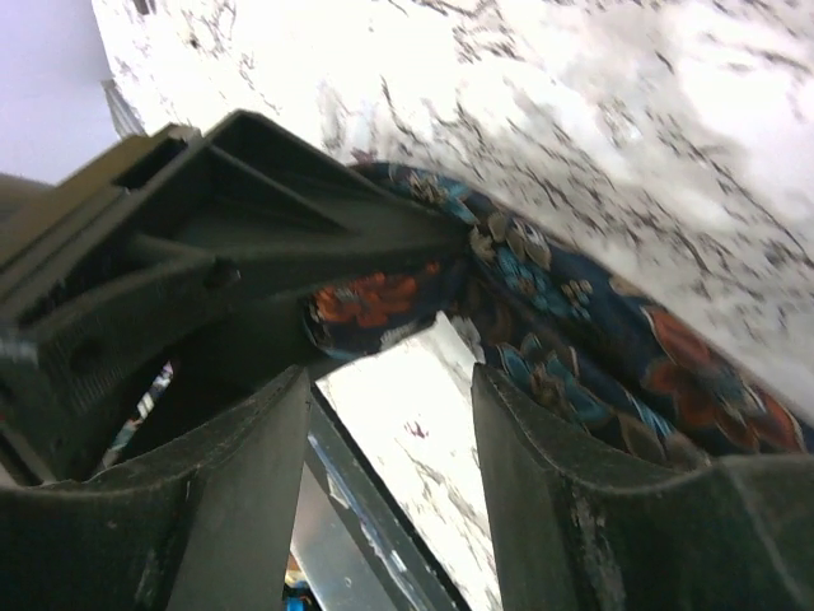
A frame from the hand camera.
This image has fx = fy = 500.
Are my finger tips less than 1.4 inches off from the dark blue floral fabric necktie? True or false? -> False
